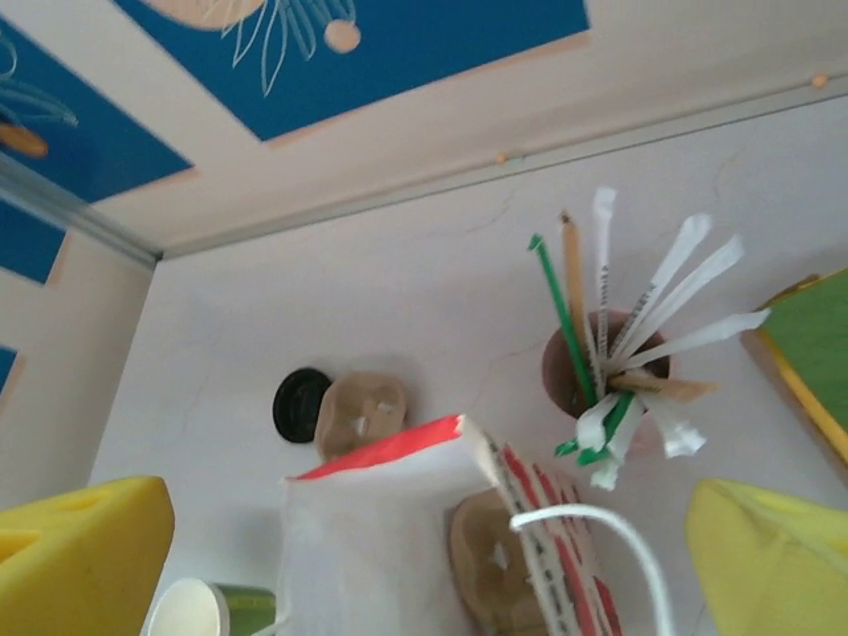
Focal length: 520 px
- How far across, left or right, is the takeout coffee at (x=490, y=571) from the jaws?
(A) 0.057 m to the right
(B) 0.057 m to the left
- A
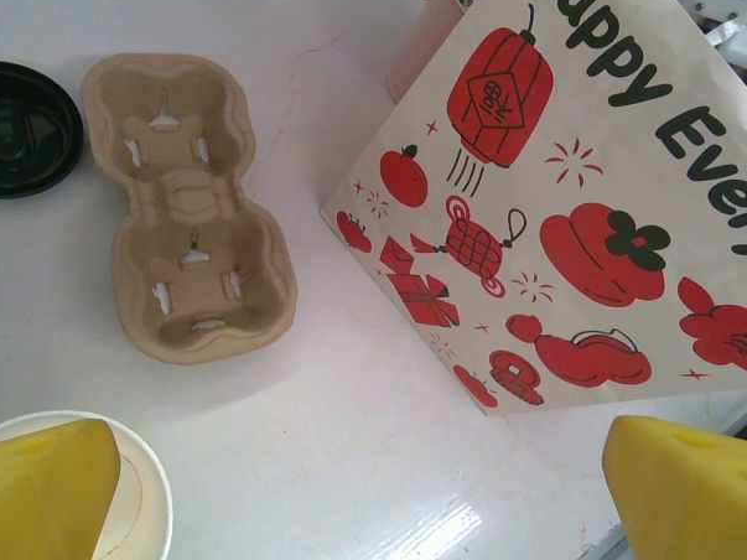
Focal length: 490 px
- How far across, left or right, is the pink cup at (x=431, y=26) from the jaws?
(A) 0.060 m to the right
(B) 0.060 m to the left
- A
